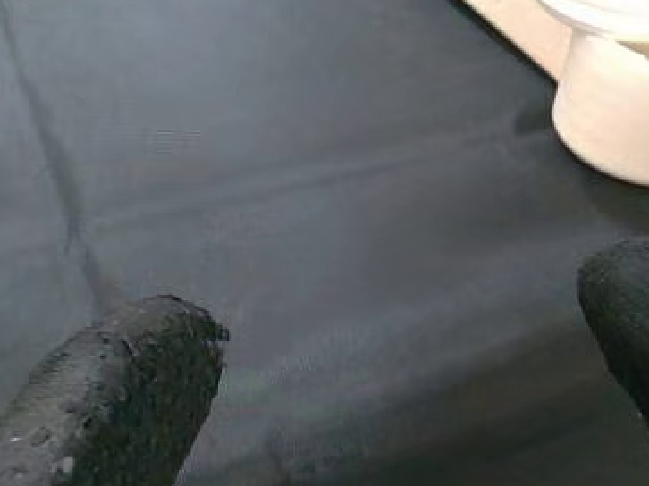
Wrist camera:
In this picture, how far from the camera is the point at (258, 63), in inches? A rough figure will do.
10 in.

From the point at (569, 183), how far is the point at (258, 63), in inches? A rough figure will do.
4 in.

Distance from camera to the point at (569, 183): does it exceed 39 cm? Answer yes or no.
No.

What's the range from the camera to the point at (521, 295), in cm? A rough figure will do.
18 cm.

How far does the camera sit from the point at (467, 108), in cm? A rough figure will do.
23 cm.

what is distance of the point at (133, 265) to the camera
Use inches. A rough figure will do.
7 in.

